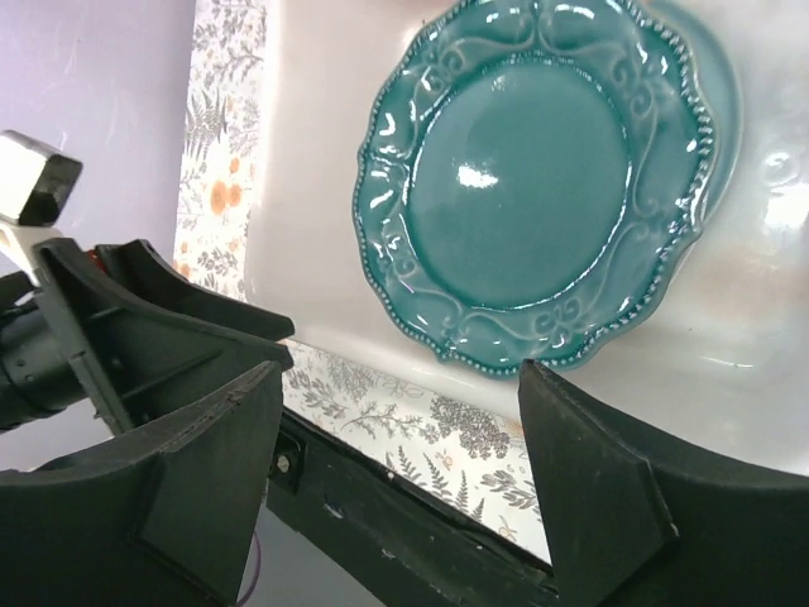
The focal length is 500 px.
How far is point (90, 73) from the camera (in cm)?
66.3
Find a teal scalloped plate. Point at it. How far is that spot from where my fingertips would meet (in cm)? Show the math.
Where the fingertips would meet: at (400, 373), depth ≈ 14.9 cm
Teal scalloped plate: at (540, 152), depth ≈ 25.4 cm
Ahead = object depth - fingertip depth = 25.4 - 14.9 = 10.5 cm
Right of the fingertips ≈ 7.1 cm
Down from the fingertips ≈ -10.0 cm
Total distance = √(ahead² + right² + down²) = √(10.5² + 7.1² + (-10.0)²) = 16.1 cm
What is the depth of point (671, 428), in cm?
32.2
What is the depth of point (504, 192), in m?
0.269
